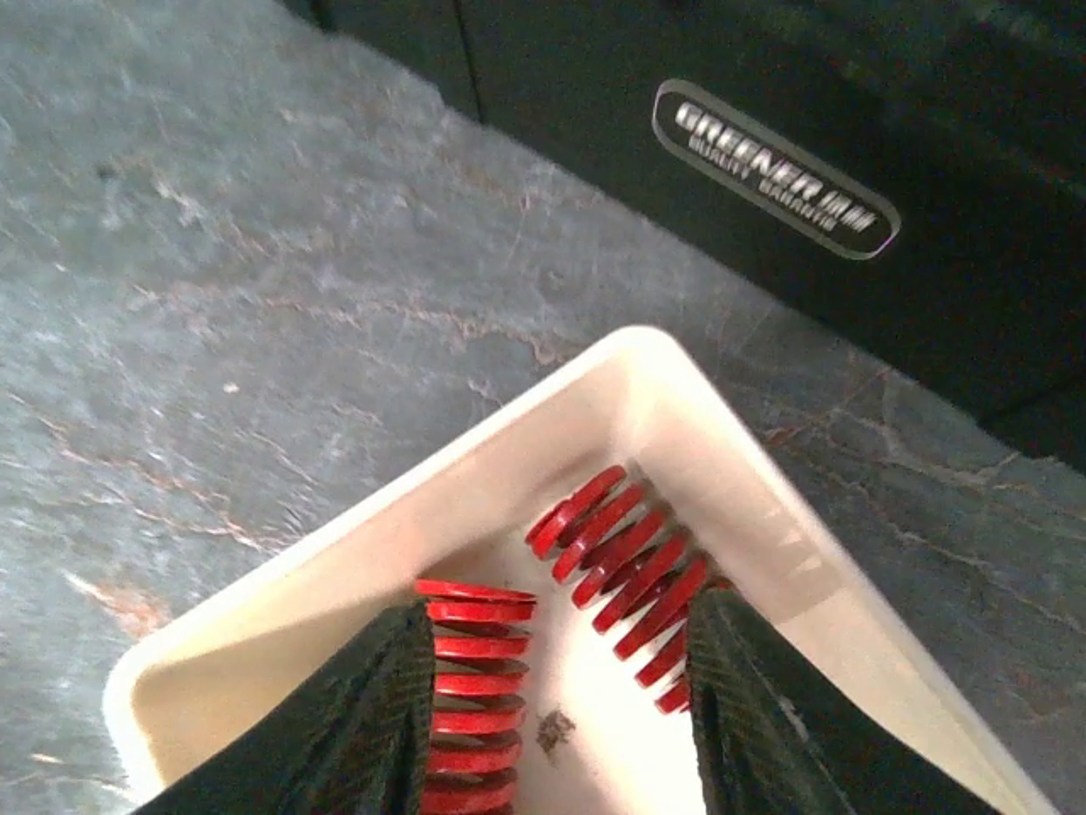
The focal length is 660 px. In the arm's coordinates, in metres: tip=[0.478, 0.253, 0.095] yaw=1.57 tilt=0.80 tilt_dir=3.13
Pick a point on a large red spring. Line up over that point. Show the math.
Large red spring: at (608, 533)
Going straight down, the gripper lands at: (545, 632)
Error right in the image ~ 0.015 m
Error up in the image ~ 0.021 m
Image right, in the arm's axes = (cos(yaw), sin(yaw)) = (cos(1.57), sin(1.57)) = (0.001, 1.000)
Image up, in the arm's axes = (-sin(yaw), cos(yaw)) = (-1.000, 0.001)
Move = error right * image right + error up * image up = 0.015 * (0.001, 1.000) + 0.021 * (-1.000, 0.001) = (-0.021, 0.015) m
Target = tip + move = (0.478, 0.253) + (-0.021, 0.015) = (0.457, 0.268) m
Distance to move = sqrt((-0.021)**2 + 0.015**2) = 0.026 m
Lined up to begin with (within 0.02 m)? 0.026 >= 0.02, so no
